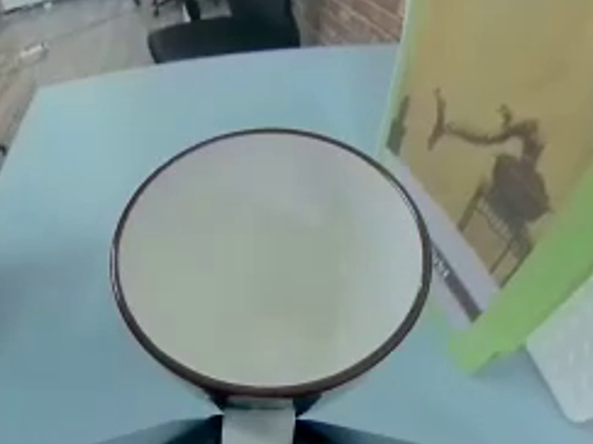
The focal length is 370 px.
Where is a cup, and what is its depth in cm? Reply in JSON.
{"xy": [269, 254], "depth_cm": 9.5}
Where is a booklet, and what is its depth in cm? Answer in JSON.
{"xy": [562, 98], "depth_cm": 11.1}
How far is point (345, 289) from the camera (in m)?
0.091
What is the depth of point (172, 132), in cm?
41.1
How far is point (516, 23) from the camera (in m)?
0.120
